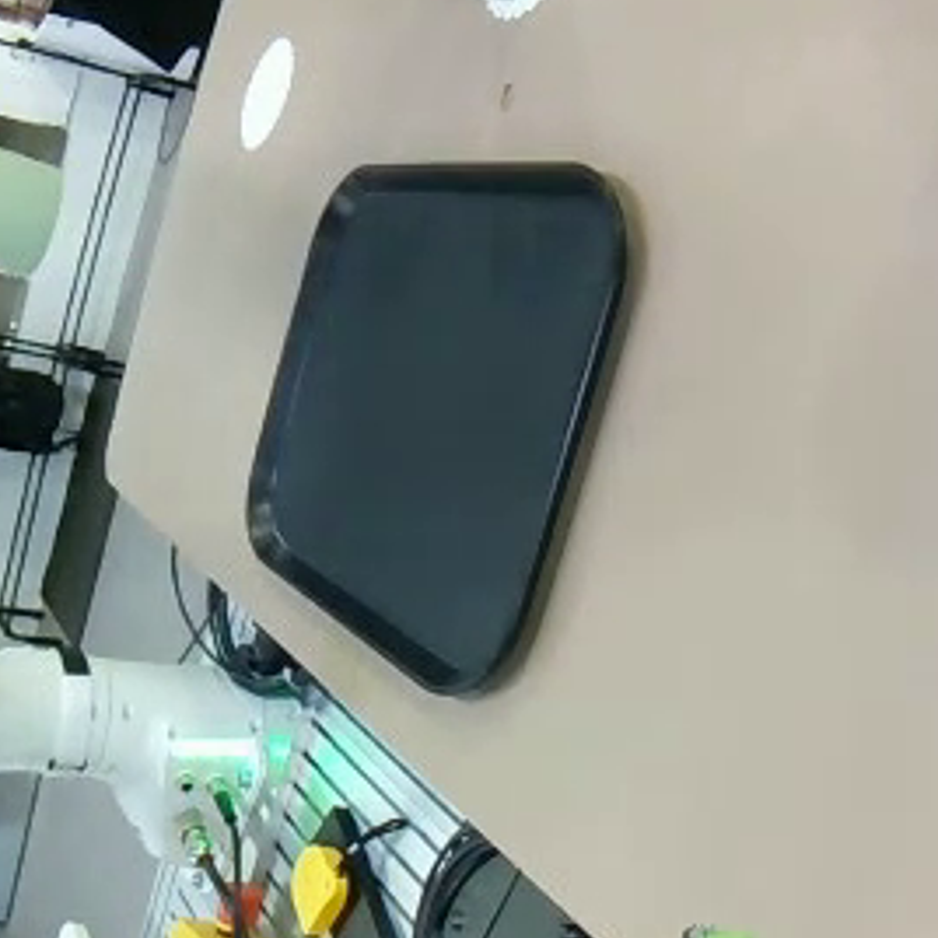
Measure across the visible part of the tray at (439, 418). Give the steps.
Real span ≈ 26.4 cm
Edge pixels: (372, 644), (500, 167)
Span in the image = √((500 - 372)² + (644 - 167)²) = 494 px
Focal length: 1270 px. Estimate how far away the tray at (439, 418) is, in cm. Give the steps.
Distance = focal length × real span / span in the image = 1270 × 26.4 / 494 = 67.9 cm
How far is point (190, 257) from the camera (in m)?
1.10
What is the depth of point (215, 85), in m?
1.10
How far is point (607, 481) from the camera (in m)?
0.54
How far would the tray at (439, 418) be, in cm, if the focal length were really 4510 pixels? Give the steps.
Distance = focal length × real span / span in the image = 4510 × 26.4 / 494 = 241.0 cm
